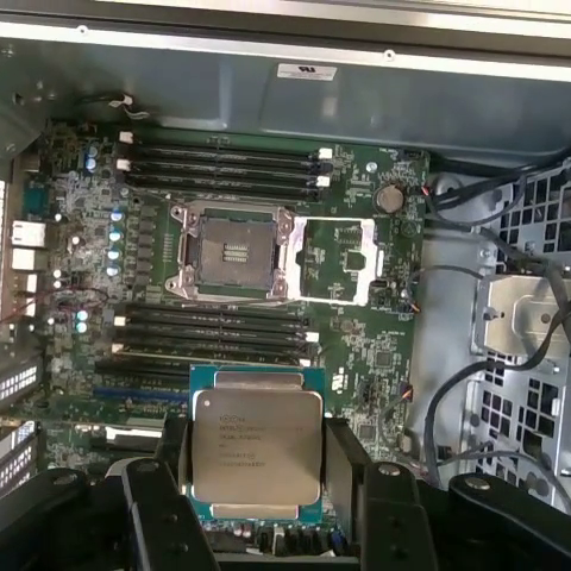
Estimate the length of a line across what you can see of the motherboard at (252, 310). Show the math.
Actual size ≈ 28.8 cm
Opposite edges: (38, 294), (413, 323)
Apparent size = sqrt((413 - 38)^2 + (323 - 294)^2) = 376 px
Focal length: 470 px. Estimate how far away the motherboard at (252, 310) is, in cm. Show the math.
Distance = focal length * actual size / apparent size = 470 * 28.8 / 376 = 36.0 cm
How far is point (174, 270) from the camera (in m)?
0.360
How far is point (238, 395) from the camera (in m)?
0.157
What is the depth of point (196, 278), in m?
0.357
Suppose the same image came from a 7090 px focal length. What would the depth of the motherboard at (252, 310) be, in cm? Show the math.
Distance = focal length * actual size / apparent size = 7090 * 28.8 / 376 = 543.1 cm
